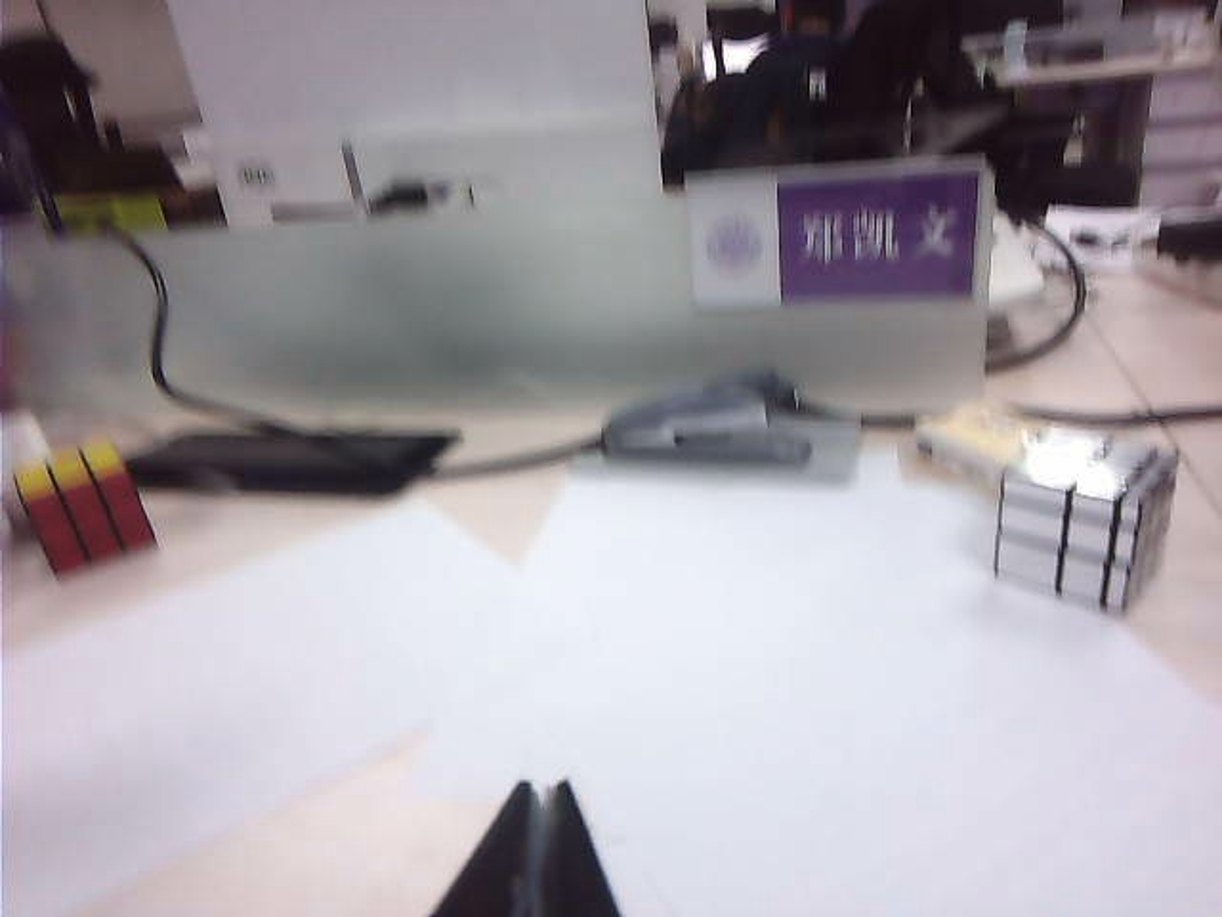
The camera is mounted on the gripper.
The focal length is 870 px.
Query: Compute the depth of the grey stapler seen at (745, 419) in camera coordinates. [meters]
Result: 0.541 m
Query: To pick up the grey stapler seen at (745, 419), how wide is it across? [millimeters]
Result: 57 mm
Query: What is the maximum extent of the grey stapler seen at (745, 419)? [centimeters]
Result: 15.4 cm
